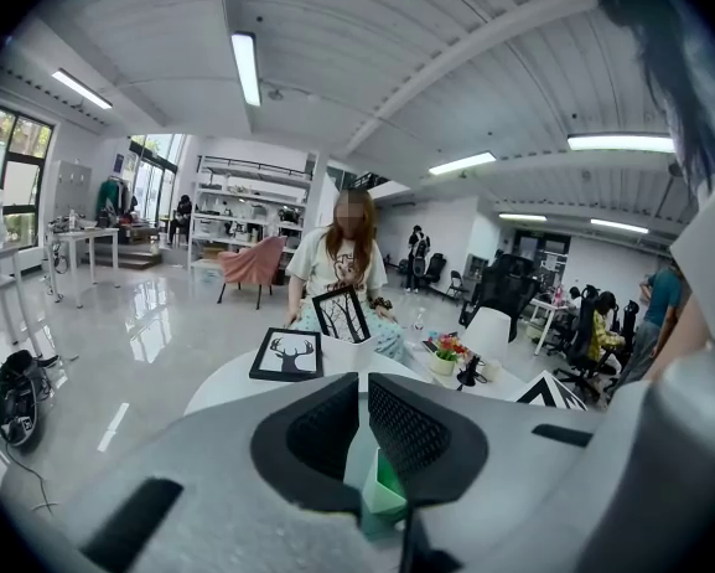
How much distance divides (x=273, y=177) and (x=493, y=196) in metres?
4.980

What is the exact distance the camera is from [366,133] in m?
2.532

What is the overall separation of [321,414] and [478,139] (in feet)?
11.342

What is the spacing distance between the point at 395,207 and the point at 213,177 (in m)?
5.008

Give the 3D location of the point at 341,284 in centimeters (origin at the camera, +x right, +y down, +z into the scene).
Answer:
(-8.4, -1.0, 97.2)

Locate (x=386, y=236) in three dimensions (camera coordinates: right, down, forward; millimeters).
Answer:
(937, -1662, 6011)

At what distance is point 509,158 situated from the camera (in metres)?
2.126

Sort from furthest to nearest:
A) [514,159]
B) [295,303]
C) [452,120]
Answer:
[514,159]
[452,120]
[295,303]

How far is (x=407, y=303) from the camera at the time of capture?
367.9 cm

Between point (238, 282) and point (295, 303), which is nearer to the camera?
point (295, 303)

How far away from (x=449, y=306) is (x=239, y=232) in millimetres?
4511

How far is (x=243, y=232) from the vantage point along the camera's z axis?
291.9 centimetres

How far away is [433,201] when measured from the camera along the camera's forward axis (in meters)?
4.910

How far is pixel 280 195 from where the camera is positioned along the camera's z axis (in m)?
3.260

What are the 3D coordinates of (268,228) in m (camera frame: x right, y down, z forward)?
(-1.574, -1.009, 3.053)

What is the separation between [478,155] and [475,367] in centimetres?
262.8

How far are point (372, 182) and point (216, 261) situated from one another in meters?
4.444

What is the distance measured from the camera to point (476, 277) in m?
4.475

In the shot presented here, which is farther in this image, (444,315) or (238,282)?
(444,315)

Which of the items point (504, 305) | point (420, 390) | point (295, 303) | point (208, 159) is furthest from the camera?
point (208, 159)

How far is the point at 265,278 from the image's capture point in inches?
79.72

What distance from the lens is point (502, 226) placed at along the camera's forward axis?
4510mm
